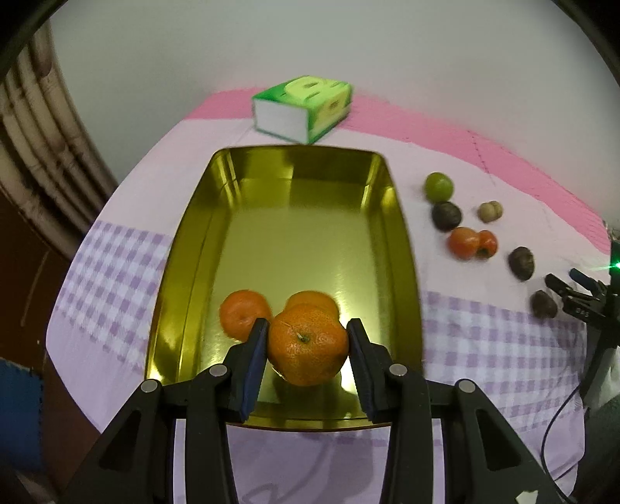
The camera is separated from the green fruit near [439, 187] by 231 millimetres.
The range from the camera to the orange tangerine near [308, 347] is 96 millimetres.
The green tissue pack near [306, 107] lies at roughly 246 millimetres from the camera.
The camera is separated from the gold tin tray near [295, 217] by 232 millimetres.
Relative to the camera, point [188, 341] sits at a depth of 171 millimetres.
